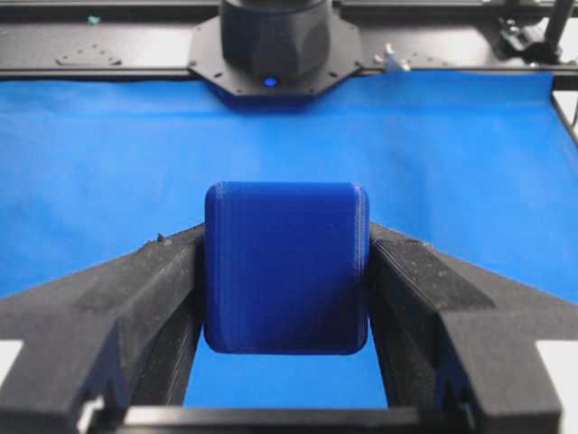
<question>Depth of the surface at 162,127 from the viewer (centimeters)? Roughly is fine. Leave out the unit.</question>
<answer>61</answer>
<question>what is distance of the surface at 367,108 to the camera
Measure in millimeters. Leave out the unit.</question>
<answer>629</answer>
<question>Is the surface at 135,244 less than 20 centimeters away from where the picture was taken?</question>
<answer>Nope</answer>
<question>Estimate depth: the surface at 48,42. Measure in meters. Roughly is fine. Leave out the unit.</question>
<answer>0.73</answer>
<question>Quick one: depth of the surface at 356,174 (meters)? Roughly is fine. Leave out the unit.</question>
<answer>0.56</answer>
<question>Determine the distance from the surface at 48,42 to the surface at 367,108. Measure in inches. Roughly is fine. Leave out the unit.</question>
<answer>16</answer>
